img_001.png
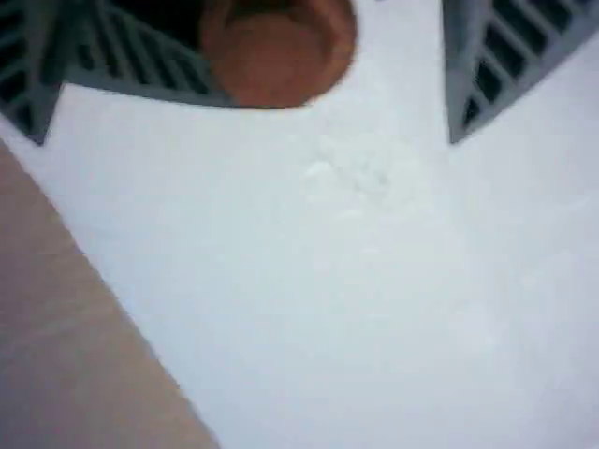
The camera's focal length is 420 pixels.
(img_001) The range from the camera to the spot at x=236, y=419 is 0.22 metres.
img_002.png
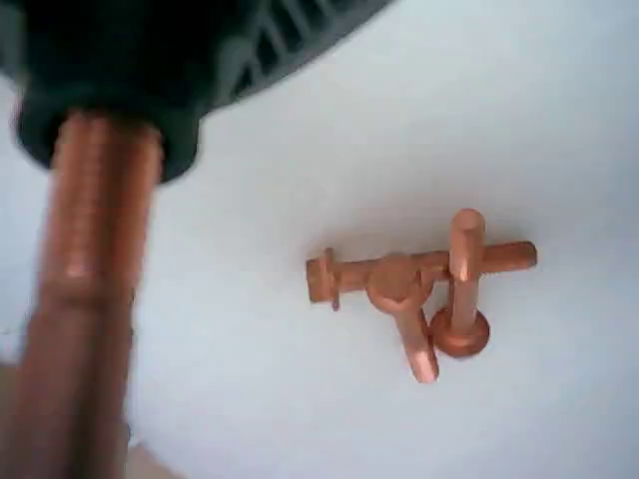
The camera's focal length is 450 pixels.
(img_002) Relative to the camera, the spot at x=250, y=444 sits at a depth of 0.20 metres.
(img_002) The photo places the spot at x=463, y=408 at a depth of 0.21 metres.
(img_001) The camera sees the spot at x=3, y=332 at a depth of 0.21 metres.
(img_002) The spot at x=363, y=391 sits 0.18 metres from the camera.
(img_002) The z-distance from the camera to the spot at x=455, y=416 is 0.21 metres.
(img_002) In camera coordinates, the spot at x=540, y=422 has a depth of 0.21 metres.
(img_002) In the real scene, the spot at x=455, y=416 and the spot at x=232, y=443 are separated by 0.10 metres, point to point.
